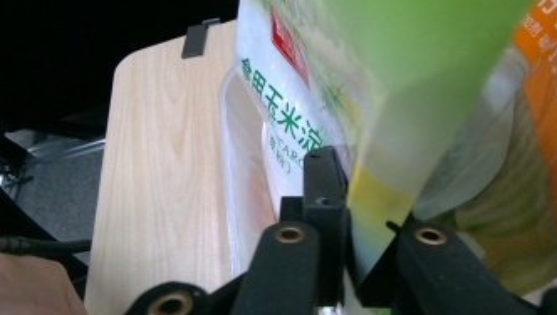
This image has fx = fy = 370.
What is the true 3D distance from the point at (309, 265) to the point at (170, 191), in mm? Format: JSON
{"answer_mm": 232}
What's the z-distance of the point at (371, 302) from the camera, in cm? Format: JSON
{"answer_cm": 8.0}
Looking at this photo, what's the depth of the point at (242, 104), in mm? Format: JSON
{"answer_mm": 198}
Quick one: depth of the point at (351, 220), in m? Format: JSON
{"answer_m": 0.080}
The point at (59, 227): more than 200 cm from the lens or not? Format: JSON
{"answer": false}
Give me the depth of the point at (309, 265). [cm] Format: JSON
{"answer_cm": 6.2}
